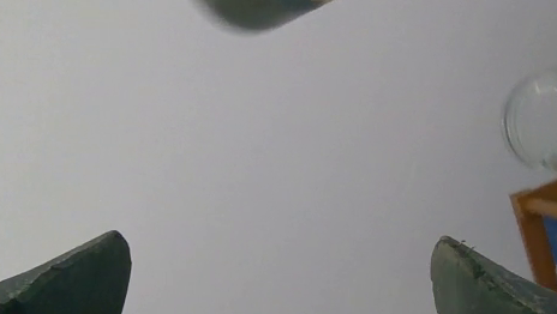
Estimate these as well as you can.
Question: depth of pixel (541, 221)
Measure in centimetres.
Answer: 44.5 cm

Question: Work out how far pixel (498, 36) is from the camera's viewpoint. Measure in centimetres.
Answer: 62.1 cm

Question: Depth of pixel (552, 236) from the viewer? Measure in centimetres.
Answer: 45.1 cm

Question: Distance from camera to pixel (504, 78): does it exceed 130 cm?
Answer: no

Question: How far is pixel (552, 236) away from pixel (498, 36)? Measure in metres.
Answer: 0.276 m

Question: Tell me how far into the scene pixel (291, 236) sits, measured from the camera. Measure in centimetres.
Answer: 57.7 cm

